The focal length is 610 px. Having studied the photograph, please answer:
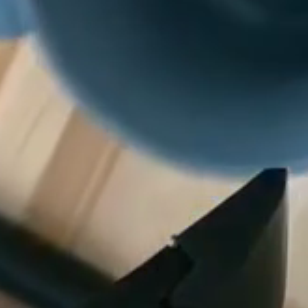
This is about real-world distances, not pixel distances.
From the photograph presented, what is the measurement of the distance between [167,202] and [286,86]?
4.07 inches

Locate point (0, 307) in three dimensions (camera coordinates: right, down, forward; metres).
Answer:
(-0.065, 0.067, 0.304)

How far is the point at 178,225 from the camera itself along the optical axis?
26.3 cm

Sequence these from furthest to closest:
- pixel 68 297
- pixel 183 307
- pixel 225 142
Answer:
pixel 68 297 → pixel 225 142 → pixel 183 307

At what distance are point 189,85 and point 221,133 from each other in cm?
2.2

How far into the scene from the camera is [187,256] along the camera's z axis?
0.074 meters

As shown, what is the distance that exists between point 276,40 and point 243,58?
0.052ft

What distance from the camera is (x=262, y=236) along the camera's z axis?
3.09 inches

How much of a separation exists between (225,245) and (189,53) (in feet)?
0.336

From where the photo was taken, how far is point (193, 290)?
66 millimetres

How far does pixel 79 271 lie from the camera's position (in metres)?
0.283

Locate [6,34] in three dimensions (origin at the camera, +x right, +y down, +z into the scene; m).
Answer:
(-0.032, -0.027, 0.145)

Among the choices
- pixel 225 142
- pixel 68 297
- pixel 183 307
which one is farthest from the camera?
pixel 68 297

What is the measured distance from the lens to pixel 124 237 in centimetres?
27.5

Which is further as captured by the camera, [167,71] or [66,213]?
[66,213]

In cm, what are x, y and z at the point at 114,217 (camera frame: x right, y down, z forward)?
(-1.5, 2.6, 27.1)

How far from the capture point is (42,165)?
0.887ft

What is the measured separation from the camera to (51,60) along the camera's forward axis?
0.437ft

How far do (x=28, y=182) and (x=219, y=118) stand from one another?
14.6cm

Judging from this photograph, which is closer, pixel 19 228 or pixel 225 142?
pixel 225 142

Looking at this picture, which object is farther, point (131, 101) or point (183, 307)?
point (131, 101)

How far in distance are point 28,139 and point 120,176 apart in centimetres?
4.0

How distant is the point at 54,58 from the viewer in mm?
133
